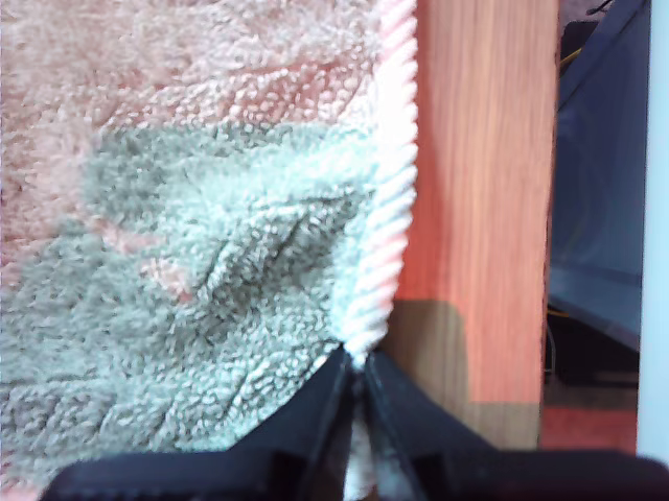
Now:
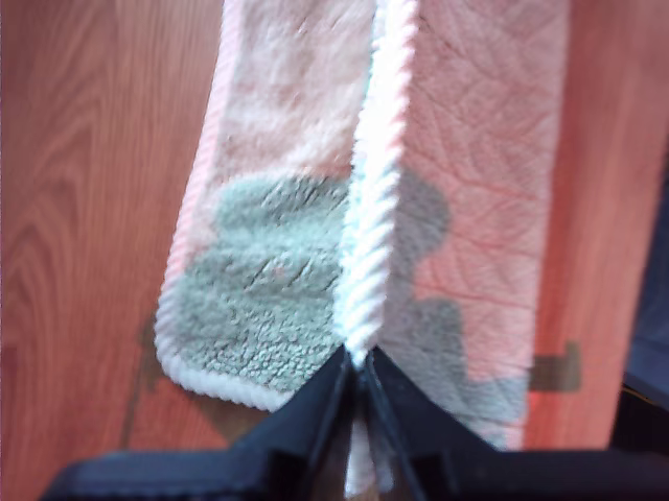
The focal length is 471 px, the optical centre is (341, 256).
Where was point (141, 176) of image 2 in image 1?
out of view
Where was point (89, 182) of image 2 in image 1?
out of view
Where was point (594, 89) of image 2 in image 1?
out of view
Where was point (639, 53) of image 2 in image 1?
out of view
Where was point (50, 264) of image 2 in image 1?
out of view
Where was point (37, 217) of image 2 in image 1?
out of view
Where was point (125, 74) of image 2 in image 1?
out of view
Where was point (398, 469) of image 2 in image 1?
on the gripper
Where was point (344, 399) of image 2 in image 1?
on the gripper
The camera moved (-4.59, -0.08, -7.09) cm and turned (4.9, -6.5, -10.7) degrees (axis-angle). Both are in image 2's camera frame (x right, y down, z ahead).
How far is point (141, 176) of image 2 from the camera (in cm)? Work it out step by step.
Same point in image 1: out of view, so can't triangulate
Depth by eye: about 24.0 cm
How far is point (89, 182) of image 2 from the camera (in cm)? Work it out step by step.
Same point in image 1: out of view, so can't triangulate
Depth by eye: about 24.5 cm
